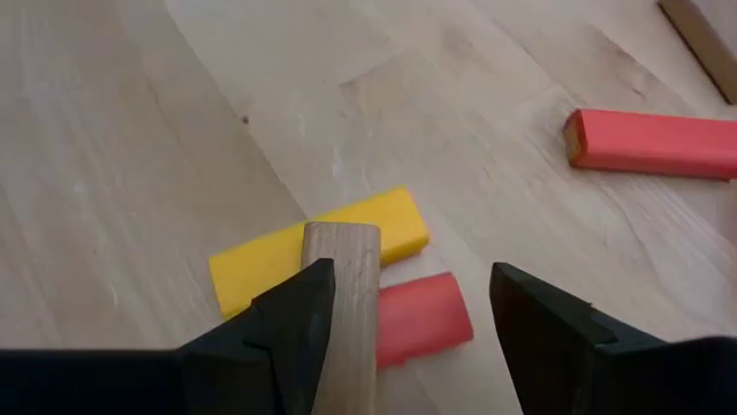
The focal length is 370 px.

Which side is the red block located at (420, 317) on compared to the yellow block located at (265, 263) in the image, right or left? Right
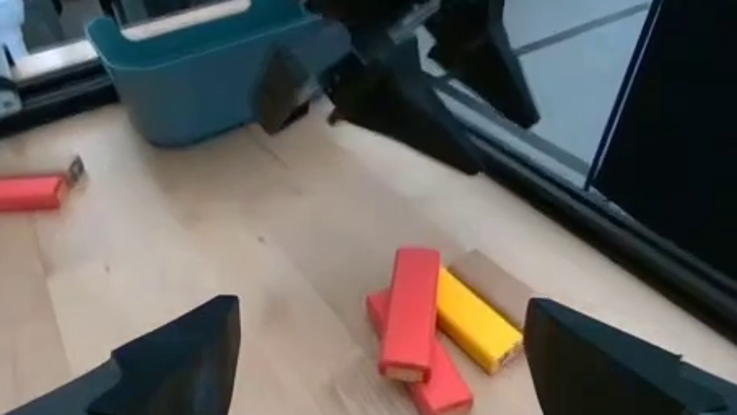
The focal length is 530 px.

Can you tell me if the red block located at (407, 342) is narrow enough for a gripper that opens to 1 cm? No
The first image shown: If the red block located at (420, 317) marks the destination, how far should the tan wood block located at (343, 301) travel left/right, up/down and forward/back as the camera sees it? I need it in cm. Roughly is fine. 2 cm right / 1 cm down / 1 cm forward
